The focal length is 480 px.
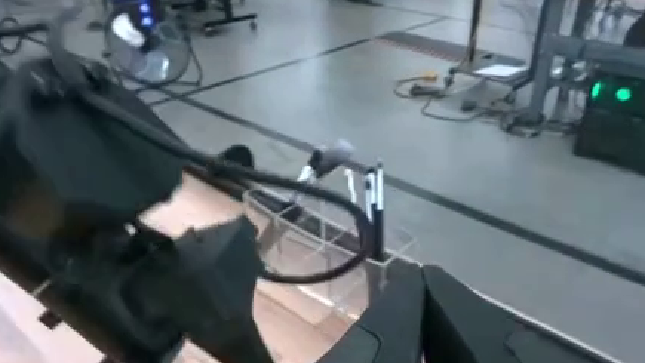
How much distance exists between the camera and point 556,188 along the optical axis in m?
2.225

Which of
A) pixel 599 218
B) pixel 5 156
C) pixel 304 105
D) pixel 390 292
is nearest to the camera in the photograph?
pixel 390 292

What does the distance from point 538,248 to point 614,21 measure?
57.09 inches

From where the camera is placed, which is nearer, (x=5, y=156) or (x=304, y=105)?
(x=5, y=156)

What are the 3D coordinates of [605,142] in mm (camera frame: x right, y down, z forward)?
(1489, -205, 2388)

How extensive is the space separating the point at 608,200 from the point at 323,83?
2.120m

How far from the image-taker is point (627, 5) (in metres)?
2.359

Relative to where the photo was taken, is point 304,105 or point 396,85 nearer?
point 304,105

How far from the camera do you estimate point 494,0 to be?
4240 mm

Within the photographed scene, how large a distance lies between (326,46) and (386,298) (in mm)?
4412

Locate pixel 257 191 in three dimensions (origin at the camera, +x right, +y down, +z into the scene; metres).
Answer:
(-0.081, 0.014, 0.630)

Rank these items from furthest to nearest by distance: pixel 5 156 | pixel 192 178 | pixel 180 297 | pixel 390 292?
1. pixel 192 178
2. pixel 180 297
3. pixel 5 156
4. pixel 390 292

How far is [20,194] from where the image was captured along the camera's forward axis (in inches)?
8.02

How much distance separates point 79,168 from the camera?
20.6 cm

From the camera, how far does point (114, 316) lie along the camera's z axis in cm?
25.0

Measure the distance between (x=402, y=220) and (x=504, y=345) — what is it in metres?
2.014

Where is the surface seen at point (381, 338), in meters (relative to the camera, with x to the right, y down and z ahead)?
(0.009, 0.023, 0.069)

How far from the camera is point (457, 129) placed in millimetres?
2836

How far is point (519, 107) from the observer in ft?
10.034

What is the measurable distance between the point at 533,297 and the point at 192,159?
5.372 feet

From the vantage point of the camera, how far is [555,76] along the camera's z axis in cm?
279.4

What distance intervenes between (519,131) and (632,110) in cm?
65.2

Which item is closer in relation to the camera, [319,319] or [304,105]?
[319,319]
